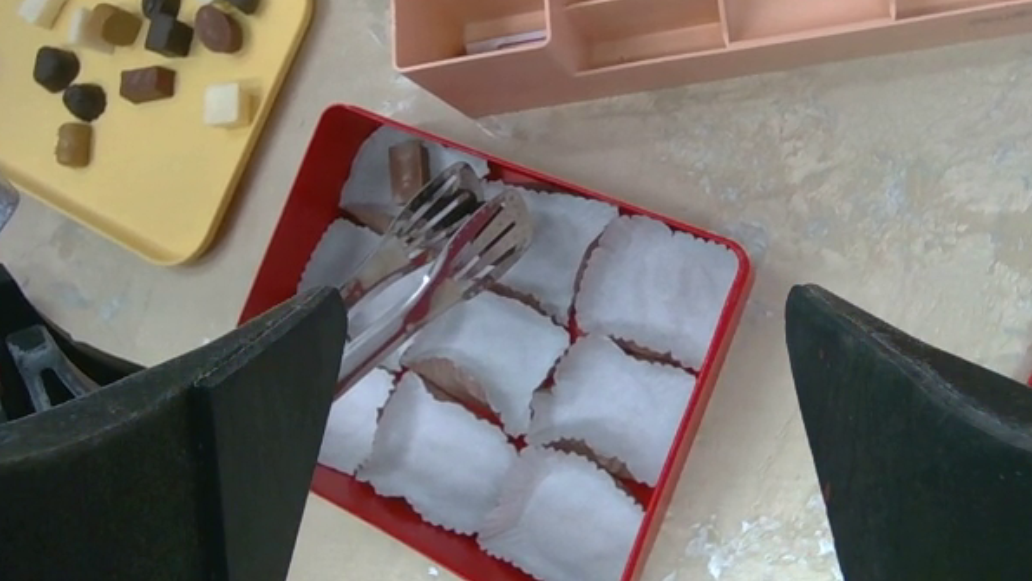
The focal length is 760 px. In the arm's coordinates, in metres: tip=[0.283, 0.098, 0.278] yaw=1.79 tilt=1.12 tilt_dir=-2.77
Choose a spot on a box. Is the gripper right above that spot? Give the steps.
Box: pixel (344, 127)
Going straight down, the gripper lands at: (714, 347)
Error right in the picture: about -0.201 m
Error up in the picture: about 0.126 m
Picture right, in the arm's axes = (cos(yaw), sin(yaw)) = (cos(1.79), sin(1.79)) = (-0.217, 0.976)
Picture up, in the arm's axes = (-sin(yaw), cos(yaw)) = (-0.976, -0.217)
Move = error right * picture right + error up * picture up = -0.201 * (-0.217, 0.976) + 0.126 * (-0.976, -0.217) = (-0.079, -0.224) m
Target = tip + move = (0.283, 0.098) + (-0.079, -0.224) = (0.204, -0.126) m
Length of the move = sqrt((-0.079)^2 + (-0.224)^2) = 0.238 m
Lined up (within 0.02 m)? 0.238 >= 0.02, so no
